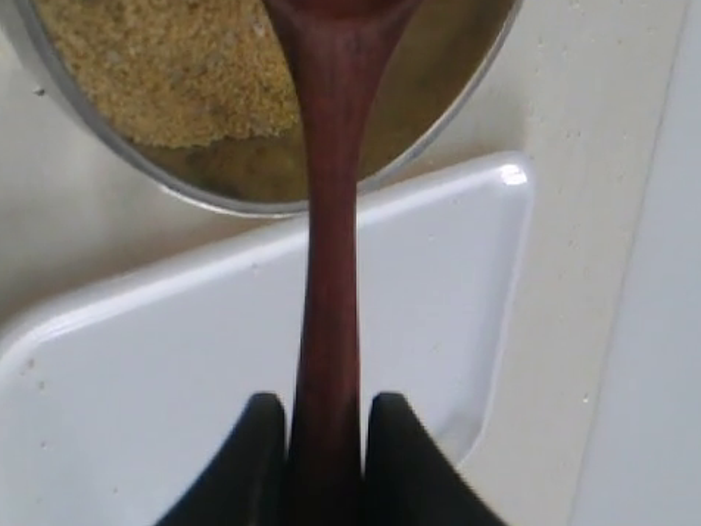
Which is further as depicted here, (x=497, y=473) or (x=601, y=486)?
(x=601, y=486)

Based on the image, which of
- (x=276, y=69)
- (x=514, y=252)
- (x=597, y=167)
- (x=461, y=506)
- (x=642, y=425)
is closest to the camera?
(x=461, y=506)

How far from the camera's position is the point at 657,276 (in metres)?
0.485

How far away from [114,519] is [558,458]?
0.393m

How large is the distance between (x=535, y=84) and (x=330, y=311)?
259 mm

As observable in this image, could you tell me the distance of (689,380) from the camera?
1.619 feet

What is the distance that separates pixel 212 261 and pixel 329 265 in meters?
0.127

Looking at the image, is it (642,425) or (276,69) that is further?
(642,425)

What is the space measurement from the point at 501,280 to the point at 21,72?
0.263 metres

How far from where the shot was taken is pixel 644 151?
0.442 metres

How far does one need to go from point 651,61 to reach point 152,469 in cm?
33.0

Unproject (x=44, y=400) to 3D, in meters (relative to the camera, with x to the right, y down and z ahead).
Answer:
(-0.094, 0.042, 0.222)

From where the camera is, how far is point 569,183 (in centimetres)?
39.6

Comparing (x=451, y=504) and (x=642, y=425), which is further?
(x=642, y=425)

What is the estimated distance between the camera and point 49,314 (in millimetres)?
201

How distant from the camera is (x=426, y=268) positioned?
33.3cm

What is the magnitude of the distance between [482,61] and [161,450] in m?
0.175

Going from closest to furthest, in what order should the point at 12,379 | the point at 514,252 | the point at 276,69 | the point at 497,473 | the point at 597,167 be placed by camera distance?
1. the point at 276,69
2. the point at 12,379
3. the point at 514,252
4. the point at 597,167
5. the point at 497,473

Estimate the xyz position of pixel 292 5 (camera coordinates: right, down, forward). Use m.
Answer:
(-0.011, -0.048, 0.133)

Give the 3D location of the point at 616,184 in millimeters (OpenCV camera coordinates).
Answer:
(157, -46, 436)

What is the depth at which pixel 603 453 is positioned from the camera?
0.581m

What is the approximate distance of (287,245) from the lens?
26.3 cm

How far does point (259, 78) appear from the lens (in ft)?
0.591
